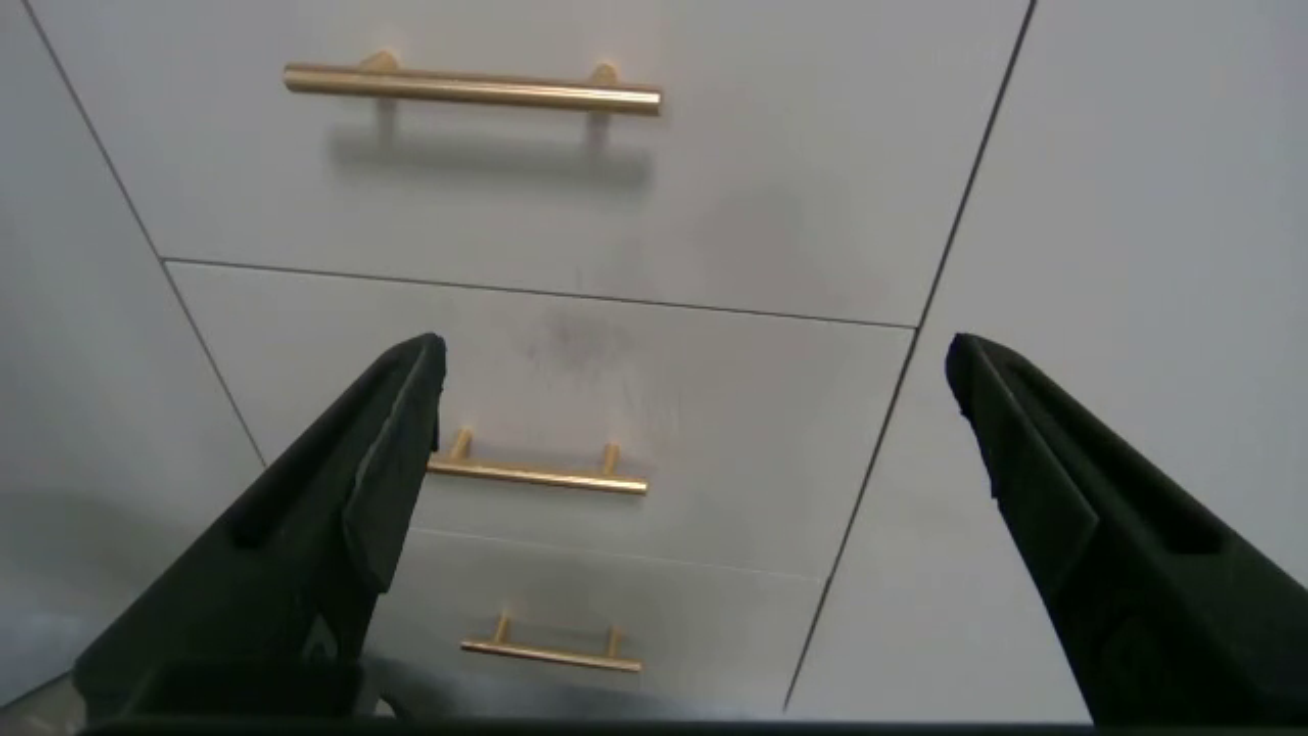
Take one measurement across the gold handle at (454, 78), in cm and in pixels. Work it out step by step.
Physical span ≈ 13.9 cm
Opposite edges: (287, 67), (660, 92)
Span in pixels = √((660 - 287)² + (92 - 67)²) = 374 px
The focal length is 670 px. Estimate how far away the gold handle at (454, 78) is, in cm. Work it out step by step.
Depth = focal length · physical span / span in pixels = 670 · 13.9 / 374 = 24.9 cm
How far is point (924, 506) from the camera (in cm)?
42.1
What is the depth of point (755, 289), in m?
0.33
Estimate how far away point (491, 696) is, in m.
0.71
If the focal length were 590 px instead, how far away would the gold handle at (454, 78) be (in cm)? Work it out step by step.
Depth = focal length · physical span / span in pixels = 590 · 13.9 / 374 = 21.9 cm
